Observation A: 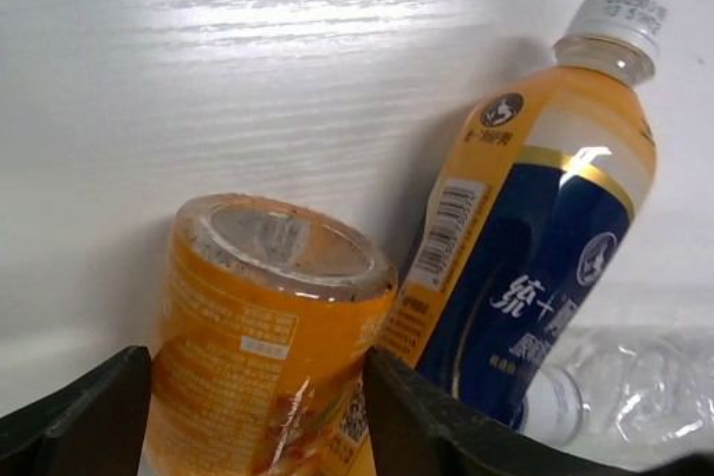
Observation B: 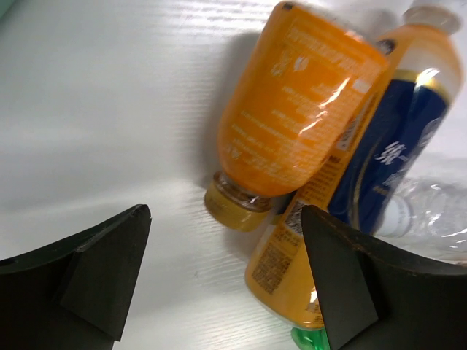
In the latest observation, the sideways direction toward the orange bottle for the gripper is right.
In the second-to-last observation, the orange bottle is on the left.
